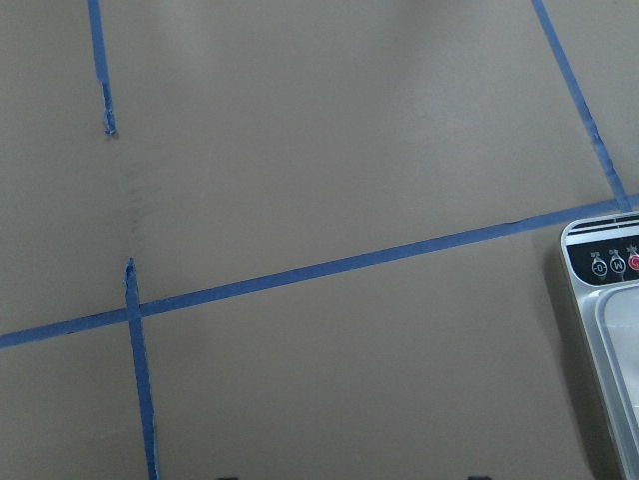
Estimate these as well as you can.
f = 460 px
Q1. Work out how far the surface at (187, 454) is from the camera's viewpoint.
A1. 12.9 inches.

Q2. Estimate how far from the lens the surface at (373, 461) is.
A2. 13.0 inches.

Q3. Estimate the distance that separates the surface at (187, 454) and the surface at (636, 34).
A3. 20.5 inches.

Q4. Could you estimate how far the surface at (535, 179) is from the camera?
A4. 15.2 inches.

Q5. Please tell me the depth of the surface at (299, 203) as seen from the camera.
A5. 14.8 inches.

